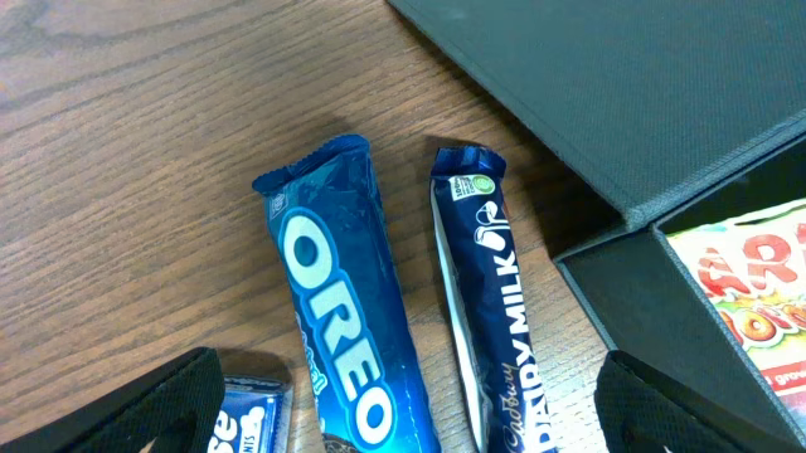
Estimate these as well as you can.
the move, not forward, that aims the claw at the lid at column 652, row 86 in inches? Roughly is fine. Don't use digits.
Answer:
right by three inches and up by two inches
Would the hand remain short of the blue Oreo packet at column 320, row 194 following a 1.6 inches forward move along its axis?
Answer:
yes
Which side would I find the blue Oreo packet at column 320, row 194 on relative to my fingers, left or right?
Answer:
left
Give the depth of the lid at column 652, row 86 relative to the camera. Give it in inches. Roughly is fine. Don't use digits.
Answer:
five inches
